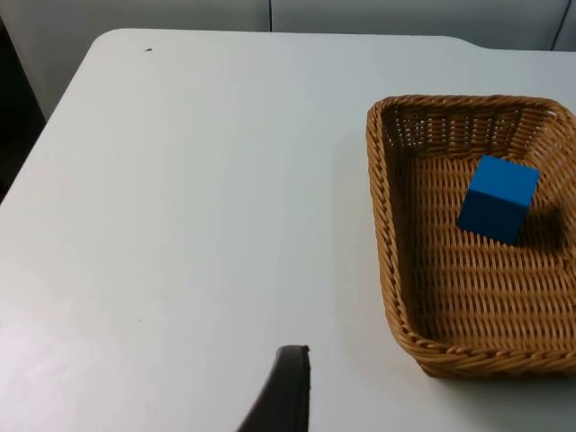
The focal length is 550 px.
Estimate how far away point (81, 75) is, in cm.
70.6
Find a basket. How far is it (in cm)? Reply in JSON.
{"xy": [479, 306], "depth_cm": 45.8}
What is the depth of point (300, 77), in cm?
69.9
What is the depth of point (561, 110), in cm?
54.0
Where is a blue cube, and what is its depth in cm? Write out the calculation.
Position in the image: (502, 184)
Endpoints: (486, 235), (510, 162)
Span in the image = sqrt((510 - 486)^2 + (235 - 162)^2) = 77 px
Actual span: about 6.7 cm
Distance = focal length * actual span / span in the image = 550 * 6.7 / 77 = 47.9 cm
